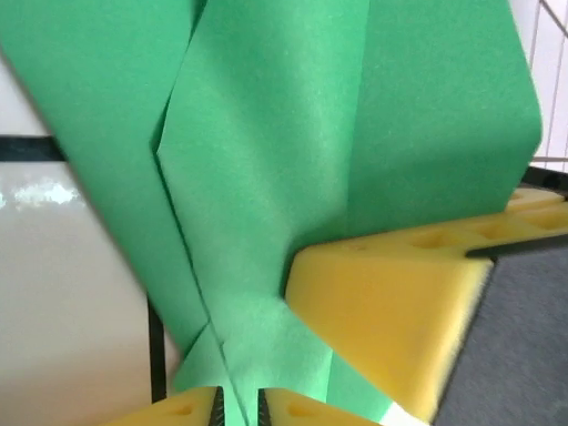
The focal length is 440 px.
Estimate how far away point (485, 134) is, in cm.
9.4
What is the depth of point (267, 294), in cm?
10.4
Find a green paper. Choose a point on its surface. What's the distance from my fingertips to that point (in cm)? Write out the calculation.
Where the fingertips would meet: pixel (241, 407), depth ≈ 9.4 cm
Green paper: pixel (342, 107), depth ≈ 9.4 cm
Forward = object depth − fingertip depth = 9.4 − 9.4 = 0.0 cm
Right of the fingertips ≈ 2.2 cm
Down from the fingertips ≈ -6.4 cm
Distance = √(forward² + right² + down²) = √(0.0² + 2.2² + (-6.4)²) = 6.8 cm
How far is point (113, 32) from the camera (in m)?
0.07
